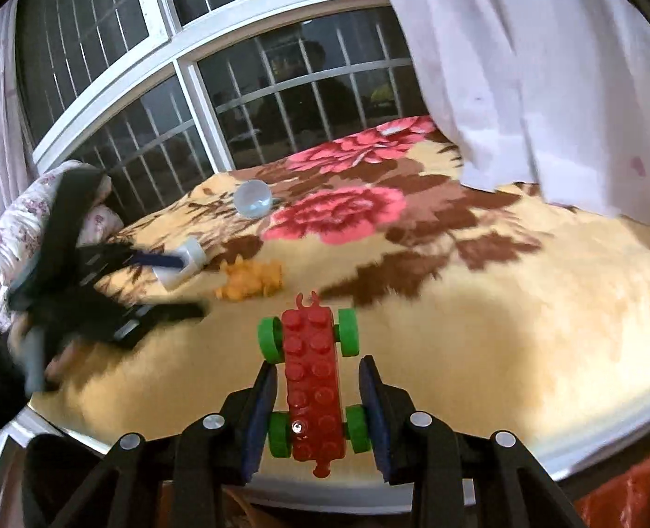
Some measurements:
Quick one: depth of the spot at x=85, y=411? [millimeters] From the viewpoint of this photo, the spot at x=85, y=411 is 185 mm away.
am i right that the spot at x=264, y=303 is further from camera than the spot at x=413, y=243 No.
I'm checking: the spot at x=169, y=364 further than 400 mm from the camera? No.
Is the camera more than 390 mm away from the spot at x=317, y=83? Yes.
